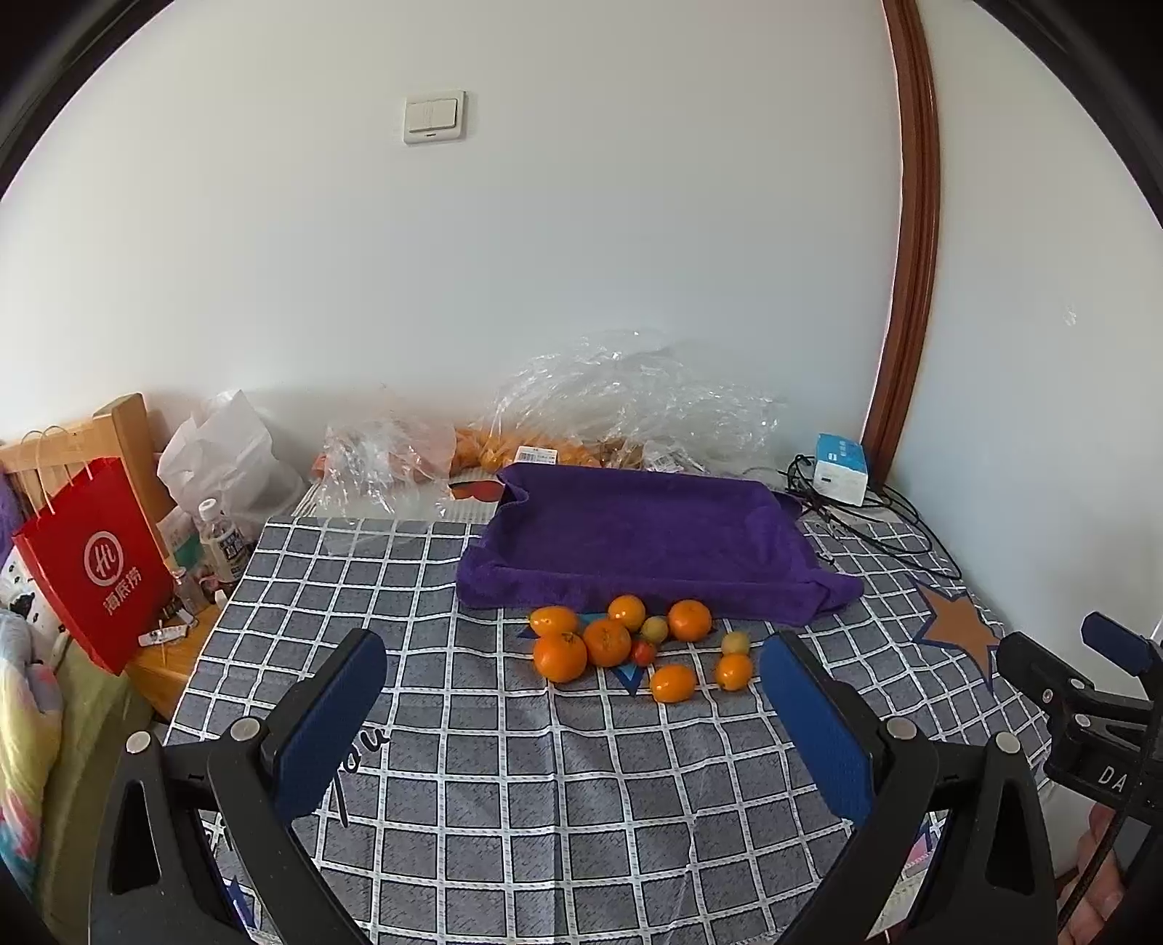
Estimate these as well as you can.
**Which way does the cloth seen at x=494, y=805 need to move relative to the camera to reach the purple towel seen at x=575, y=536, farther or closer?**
farther

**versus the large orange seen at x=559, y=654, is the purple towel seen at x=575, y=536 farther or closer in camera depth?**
farther

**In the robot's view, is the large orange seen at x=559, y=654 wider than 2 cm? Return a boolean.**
True

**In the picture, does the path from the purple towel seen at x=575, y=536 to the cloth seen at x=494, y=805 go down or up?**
down

